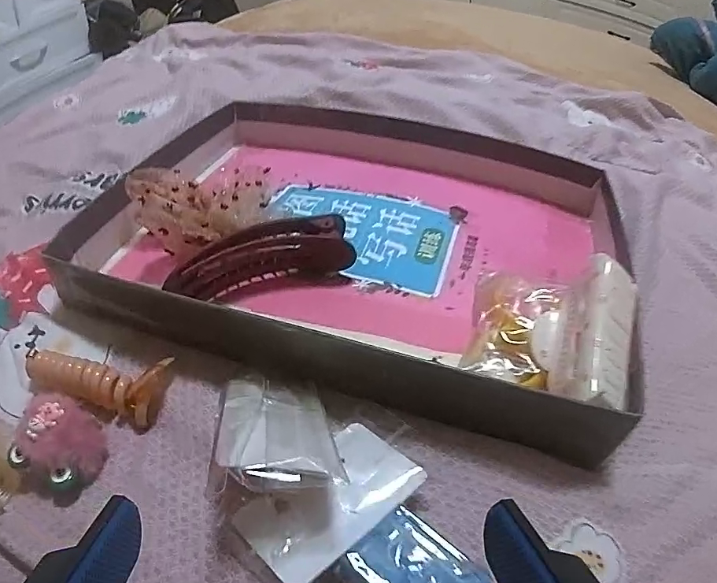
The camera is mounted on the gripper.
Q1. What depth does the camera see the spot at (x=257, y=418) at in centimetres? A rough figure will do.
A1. 16 centimetres

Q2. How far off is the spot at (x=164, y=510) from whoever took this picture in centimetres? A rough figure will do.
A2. 16 centimetres

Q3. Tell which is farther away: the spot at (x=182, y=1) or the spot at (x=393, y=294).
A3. the spot at (x=182, y=1)

